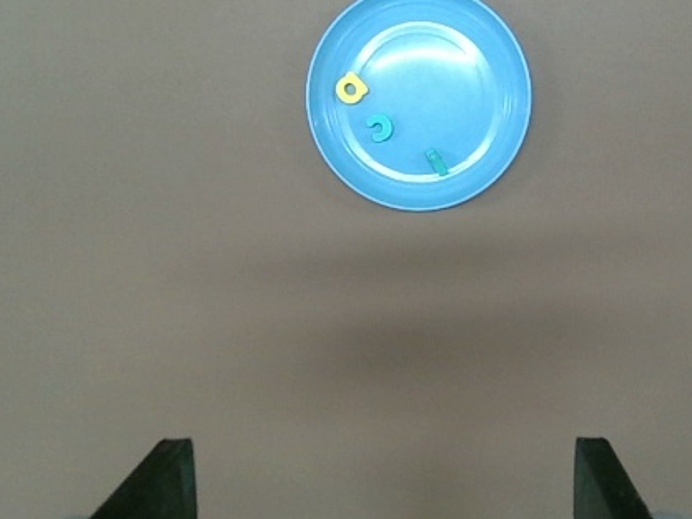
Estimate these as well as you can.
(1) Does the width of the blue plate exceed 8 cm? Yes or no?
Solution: Yes.
